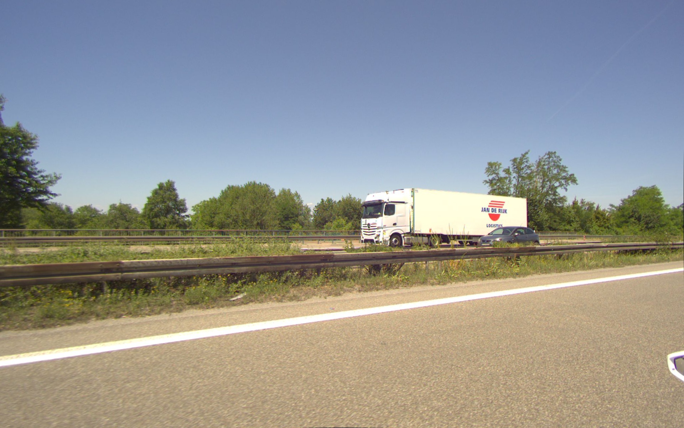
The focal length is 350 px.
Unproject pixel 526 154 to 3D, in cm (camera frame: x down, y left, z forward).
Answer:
(-958, -2900, 5607)

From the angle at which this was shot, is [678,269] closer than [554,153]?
Yes

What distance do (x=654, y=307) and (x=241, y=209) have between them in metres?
66.8

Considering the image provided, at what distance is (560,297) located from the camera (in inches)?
272

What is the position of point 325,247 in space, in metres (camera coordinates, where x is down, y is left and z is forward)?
(0.80, 0.52, 9.41)

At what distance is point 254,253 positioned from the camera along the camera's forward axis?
265 inches

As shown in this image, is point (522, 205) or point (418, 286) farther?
point (522, 205)

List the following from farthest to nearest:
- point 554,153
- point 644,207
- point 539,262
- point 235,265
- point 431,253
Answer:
point 644,207
point 554,153
point 539,262
point 431,253
point 235,265

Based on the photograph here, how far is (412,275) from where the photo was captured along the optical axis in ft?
28.1

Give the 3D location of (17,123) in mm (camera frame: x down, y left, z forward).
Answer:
(-5561, 20476, 21929)

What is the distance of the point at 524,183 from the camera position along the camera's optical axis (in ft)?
172

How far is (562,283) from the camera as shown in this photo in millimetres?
8454

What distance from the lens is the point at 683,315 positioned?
18.9 feet

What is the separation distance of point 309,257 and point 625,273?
949 cm

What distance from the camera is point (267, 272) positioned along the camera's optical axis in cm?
733

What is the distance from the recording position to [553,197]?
5515cm

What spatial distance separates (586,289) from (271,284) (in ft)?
22.3

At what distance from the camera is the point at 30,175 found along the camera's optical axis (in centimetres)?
2196

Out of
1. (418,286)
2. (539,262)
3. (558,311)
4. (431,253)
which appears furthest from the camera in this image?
(539,262)

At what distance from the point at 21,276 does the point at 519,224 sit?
33.0m

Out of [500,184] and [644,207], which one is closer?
[500,184]

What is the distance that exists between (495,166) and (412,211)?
38.8m

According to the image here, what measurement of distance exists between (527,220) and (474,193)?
7562 mm
